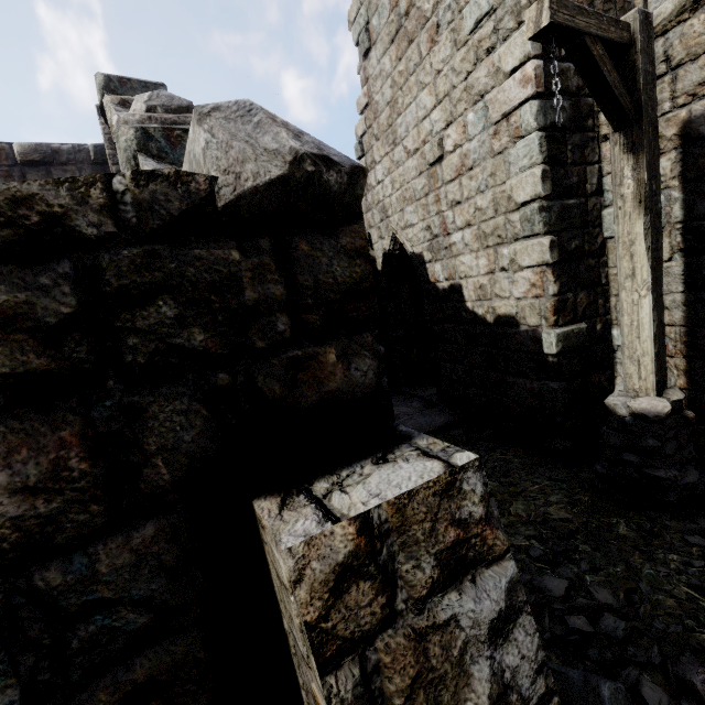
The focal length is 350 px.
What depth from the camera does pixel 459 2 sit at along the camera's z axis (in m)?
5.04

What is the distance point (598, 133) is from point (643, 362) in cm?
327

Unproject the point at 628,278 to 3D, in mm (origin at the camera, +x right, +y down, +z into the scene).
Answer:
(2822, -761, 3605)

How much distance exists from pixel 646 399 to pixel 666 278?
1.85 meters

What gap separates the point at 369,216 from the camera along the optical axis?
9234 millimetres

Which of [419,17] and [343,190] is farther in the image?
[419,17]

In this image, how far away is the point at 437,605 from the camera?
1.16m

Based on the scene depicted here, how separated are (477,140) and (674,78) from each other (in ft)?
7.22

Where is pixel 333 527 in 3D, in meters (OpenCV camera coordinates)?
(-0.06, 0.54, 1.08)

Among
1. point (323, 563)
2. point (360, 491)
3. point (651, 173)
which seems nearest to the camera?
point (323, 563)

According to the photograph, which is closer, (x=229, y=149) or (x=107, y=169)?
(x=229, y=149)

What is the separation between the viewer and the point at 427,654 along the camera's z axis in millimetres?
1114

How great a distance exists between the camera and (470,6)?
4.83 metres

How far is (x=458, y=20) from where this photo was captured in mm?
5133

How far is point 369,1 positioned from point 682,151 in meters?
6.61

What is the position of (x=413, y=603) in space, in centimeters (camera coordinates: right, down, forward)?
(20, 80, 113)

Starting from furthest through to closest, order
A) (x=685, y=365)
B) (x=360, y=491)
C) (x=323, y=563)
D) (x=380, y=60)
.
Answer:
(x=380, y=60)
(x=685, y=365)
(x=360, y=491)
(x=323, y=563)

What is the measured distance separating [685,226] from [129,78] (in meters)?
7.53

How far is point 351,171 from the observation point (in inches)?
59.8

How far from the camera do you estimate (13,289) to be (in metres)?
1.05

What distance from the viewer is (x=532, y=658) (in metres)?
1.25

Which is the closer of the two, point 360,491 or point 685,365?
point 360,491

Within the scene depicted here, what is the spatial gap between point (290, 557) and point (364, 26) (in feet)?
32.1
